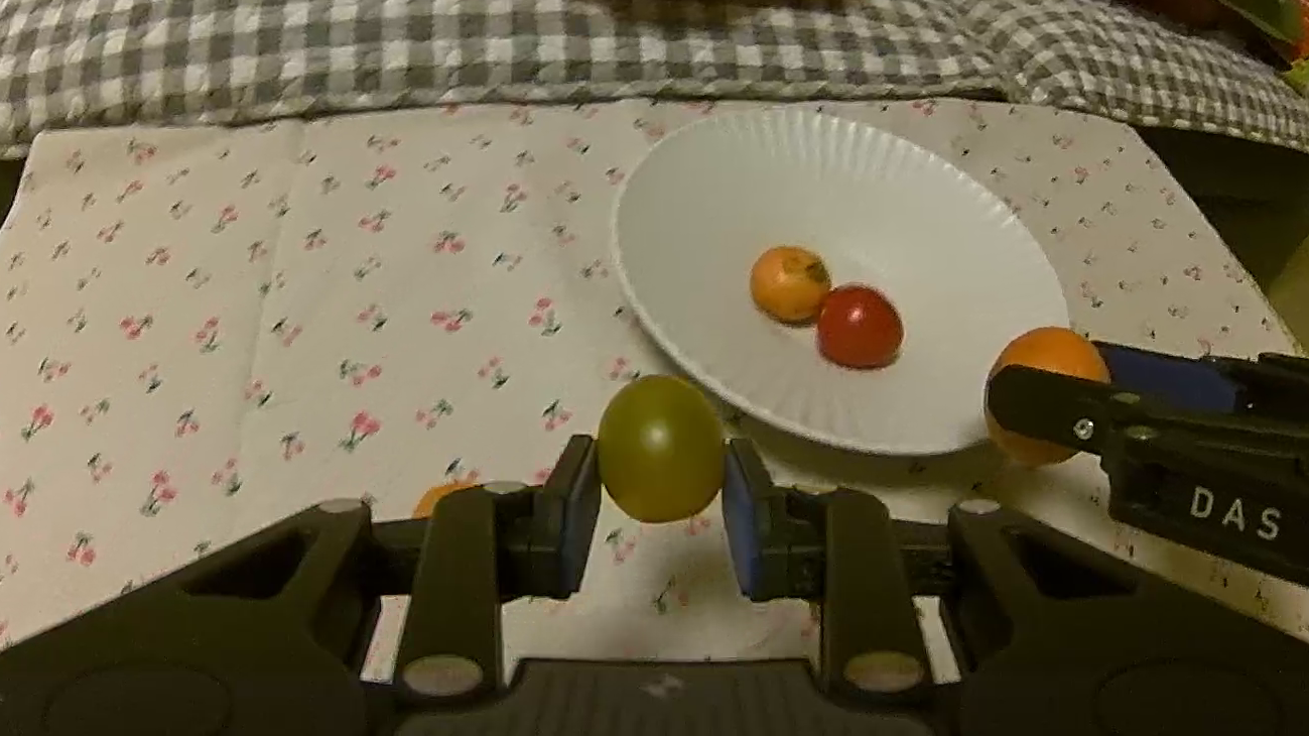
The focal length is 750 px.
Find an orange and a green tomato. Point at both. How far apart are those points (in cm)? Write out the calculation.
Orange: at (792, 284), depth ≈ 32.1 cm
Green tomato: at (658, 425), depth ≈ 14.1 cm
Difference in the image plane ≈ 6.2 cm
Depth difference = 32.1 − 14.1 = 18.0 cm
Straight-line distance = √(difference in the image plane² + depth difference²) = √(6.2² + 18.0²) = 19.0 cm
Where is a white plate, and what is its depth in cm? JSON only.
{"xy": [899, 221], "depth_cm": 37.9}
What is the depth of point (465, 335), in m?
0.31
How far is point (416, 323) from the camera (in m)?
0.31
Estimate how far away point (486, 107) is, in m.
0.42
